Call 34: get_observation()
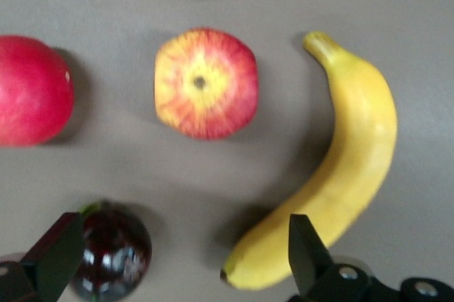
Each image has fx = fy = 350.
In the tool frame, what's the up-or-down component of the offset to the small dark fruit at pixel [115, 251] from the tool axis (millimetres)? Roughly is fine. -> 38 mm down.
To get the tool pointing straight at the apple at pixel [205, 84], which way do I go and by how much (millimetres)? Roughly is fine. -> 9 mm to the right / 68 mm up.
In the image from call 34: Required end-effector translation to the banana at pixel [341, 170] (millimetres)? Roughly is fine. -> 99 mm to the right / 10 mm up / 71 mm forward.
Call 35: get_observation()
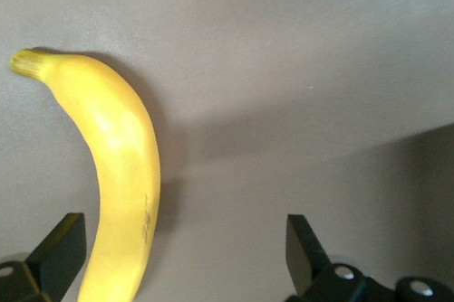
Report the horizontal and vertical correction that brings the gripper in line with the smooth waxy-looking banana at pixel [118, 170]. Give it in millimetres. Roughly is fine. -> 41 mm to the left / 19 mm up.
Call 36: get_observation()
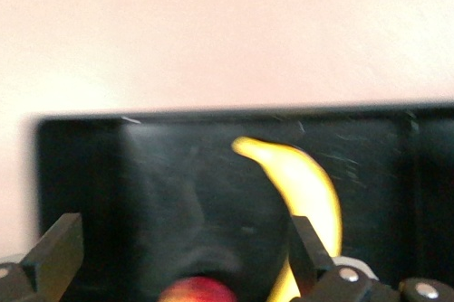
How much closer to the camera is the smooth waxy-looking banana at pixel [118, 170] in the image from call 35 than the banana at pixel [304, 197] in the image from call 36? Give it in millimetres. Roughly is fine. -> 102 mm.
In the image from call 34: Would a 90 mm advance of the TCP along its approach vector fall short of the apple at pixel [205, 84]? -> No.
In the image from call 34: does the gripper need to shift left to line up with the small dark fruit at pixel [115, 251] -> Yes.
